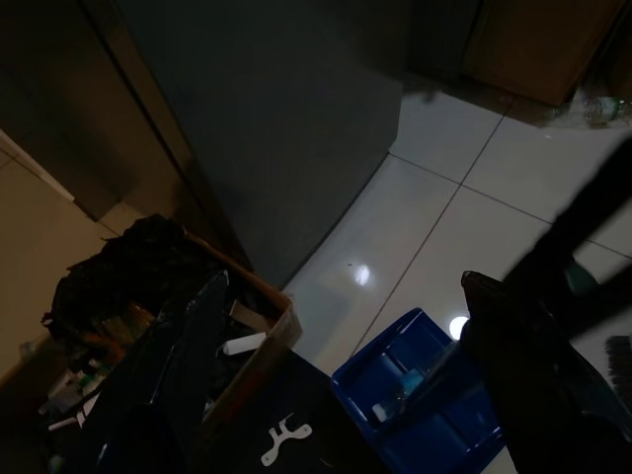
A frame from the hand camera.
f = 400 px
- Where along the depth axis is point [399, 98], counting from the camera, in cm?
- About 86.5 centimeters.
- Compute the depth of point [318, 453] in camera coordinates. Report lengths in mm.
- Its depth is about 704 millimeters.
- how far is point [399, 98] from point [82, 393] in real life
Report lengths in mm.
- 825 millimeters
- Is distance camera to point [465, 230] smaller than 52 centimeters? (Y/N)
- N
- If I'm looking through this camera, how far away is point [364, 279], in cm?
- It's 85.9 centimeters away.
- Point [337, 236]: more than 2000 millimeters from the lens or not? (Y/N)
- N
